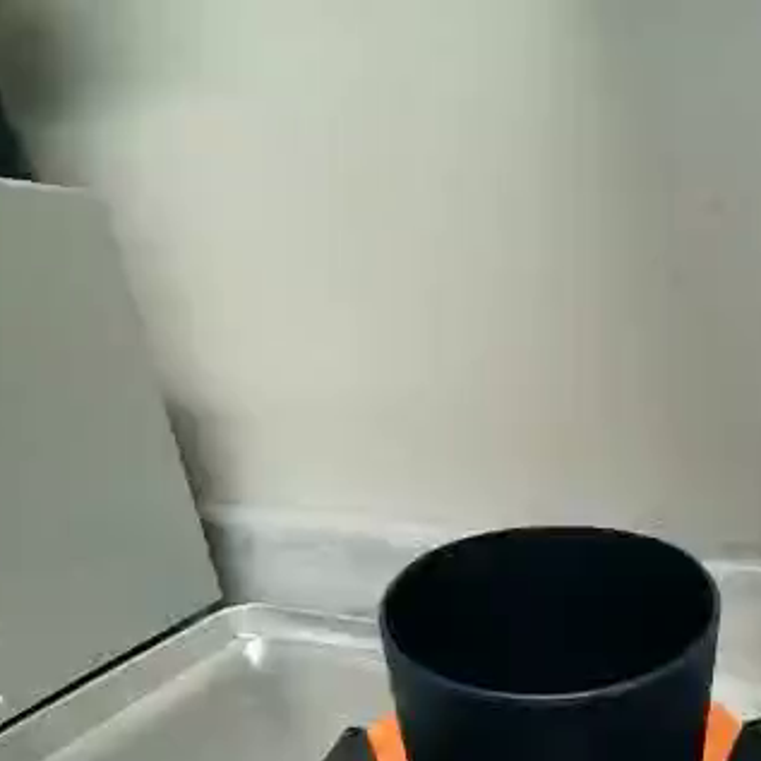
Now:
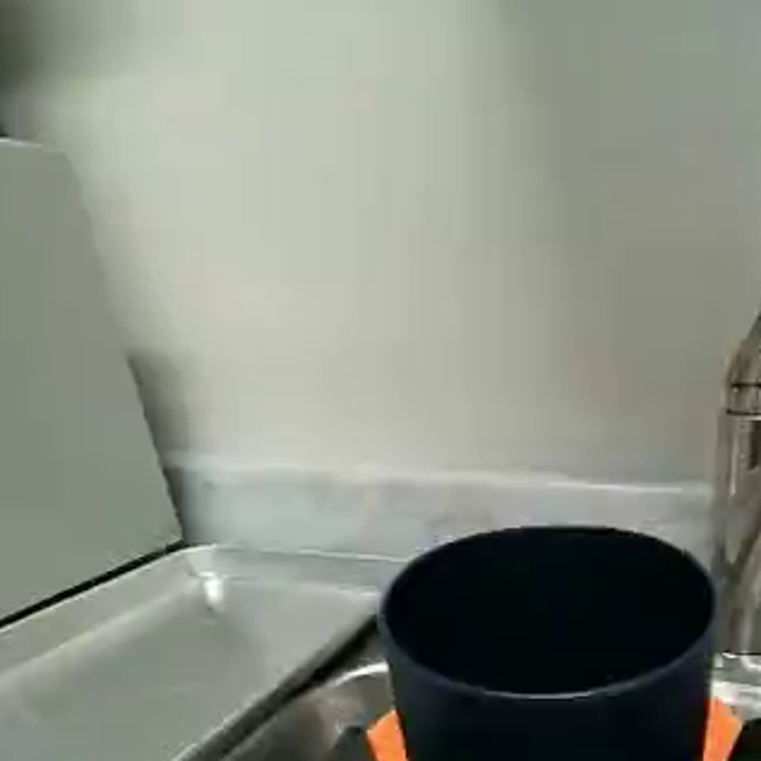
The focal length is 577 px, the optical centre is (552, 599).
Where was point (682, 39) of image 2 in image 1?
out of view
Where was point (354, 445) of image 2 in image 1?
[403, 502]
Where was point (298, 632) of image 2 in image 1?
[343, 717]
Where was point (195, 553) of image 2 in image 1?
[235, 612]
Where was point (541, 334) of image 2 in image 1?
[616, 393]
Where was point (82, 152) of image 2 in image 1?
[118, 186]
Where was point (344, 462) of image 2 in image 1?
[392, 519]
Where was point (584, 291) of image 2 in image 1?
[668, 347]
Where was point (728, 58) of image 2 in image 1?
out of view
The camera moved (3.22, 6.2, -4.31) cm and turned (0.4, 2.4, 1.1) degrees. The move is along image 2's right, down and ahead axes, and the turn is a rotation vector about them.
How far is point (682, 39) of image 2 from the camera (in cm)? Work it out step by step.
Match in image 1: out of view, so can't triangulate
Estimated depth ~ 34.1 cm
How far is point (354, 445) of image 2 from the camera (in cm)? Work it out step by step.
Match in image 1: (403, 502)
Lens distortion: small
With the camera's turn undone = (403, 502) rotated by (-0.4, -2.4, -1.1) degrees = (375, 508)
Disparity in y = 508 - 445 = 63 px
Pixels from centre = 508 - 599 = -91 px
Depth = (focal length * move down - pixels from centre * move ahead) / disparity = (577 * 6.2 - (-91) * (-4.31)) / 63 = (3577.4 - 392.21) / 63 = 3185.19 / 63 = 50.6 cm
